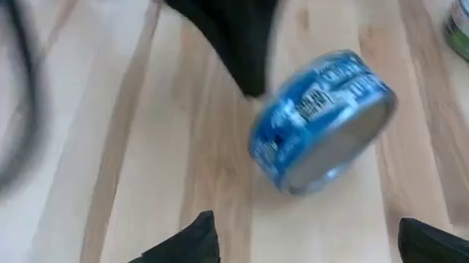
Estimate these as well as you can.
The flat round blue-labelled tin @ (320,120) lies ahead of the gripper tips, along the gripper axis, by 54 mm.
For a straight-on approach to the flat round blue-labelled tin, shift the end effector 7 mm to the right and 26 mm up.
